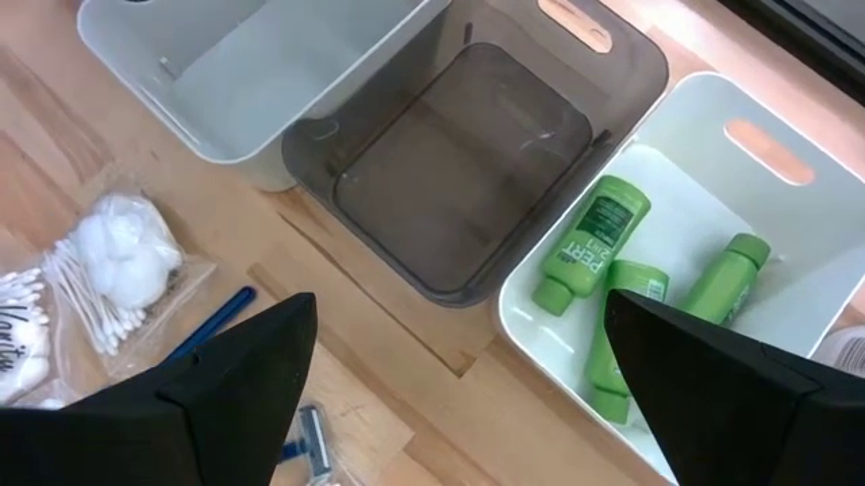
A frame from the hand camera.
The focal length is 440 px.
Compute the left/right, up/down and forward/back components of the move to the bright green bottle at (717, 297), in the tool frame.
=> 6.4 inches right / 2.7 inches down / 5.6 inches forward
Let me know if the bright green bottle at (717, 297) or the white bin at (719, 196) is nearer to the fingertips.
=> The bright green bottle
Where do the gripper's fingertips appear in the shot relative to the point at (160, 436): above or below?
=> Above
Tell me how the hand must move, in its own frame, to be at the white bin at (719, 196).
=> 7.6 inches right / 0.9 inches down / 8.0 inches forward
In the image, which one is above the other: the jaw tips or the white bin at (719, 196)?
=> The white bin at (719, 196)
